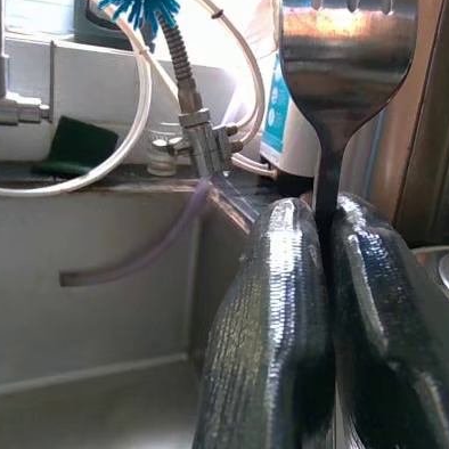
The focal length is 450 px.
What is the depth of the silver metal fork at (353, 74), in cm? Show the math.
True size ~ 2.6 cm
Edge pixels: (284, 75), (405, 74)
Size in pixels = sqrt((405 - 284)**2 + (75 - 74)**2) = 121 px
Distance = focal length * true size / size in pixels = 450 * 2.6 / 121 = 9.7 cm
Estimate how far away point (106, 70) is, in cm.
49.0
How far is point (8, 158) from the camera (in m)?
0.469
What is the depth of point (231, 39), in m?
0.422
